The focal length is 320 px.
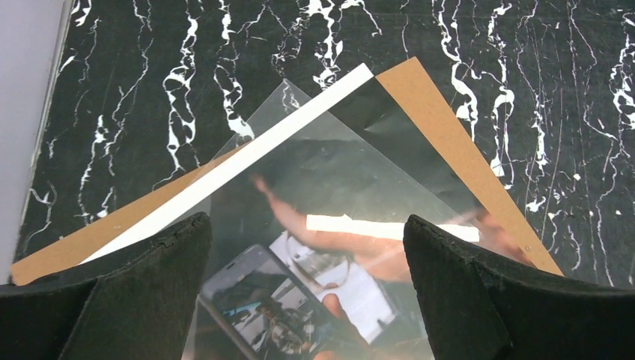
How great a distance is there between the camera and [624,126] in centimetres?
32.1

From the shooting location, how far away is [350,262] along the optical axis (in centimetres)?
27.8

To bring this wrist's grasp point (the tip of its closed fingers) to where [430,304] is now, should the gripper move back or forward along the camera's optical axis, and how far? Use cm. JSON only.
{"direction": "back", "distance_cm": 3.3}

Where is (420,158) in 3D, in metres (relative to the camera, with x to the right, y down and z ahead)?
(0.101, -0.023, 0.300)

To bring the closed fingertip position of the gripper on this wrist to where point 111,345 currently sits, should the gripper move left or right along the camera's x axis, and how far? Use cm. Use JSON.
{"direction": "left", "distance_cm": 4.5}

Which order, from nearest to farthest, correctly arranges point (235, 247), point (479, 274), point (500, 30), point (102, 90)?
point (479, 274)
point (235, 247)
point (102, 90)
point (500, 30)

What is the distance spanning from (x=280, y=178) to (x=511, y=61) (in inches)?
10.47

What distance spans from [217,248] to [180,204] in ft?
0.17

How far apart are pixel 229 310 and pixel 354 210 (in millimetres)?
135

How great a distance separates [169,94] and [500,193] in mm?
321

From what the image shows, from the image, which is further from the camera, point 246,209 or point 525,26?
point 525,26

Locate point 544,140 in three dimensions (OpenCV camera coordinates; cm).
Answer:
(22.8, -4.2, 31.3)

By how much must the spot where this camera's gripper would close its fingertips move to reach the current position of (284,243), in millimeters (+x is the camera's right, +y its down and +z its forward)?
(-21, 34, 129)

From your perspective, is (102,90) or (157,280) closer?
(157,280)

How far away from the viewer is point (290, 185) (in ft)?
0.95

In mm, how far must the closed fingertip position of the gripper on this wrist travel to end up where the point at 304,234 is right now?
134

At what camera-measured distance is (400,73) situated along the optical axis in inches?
12.41

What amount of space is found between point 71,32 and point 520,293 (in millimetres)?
407

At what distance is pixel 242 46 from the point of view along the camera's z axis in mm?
316

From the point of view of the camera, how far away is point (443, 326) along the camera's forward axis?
0.11m

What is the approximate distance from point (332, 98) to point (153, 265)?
24.5cm

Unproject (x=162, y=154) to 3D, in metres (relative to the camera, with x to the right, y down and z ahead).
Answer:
(-0.135, -0.026, 0.290)

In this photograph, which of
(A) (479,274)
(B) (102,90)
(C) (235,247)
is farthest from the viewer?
(B) (102,90)

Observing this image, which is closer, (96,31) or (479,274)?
(479,274)

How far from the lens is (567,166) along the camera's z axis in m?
0.31

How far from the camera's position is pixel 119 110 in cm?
29.7

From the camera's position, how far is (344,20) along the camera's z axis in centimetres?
32.8
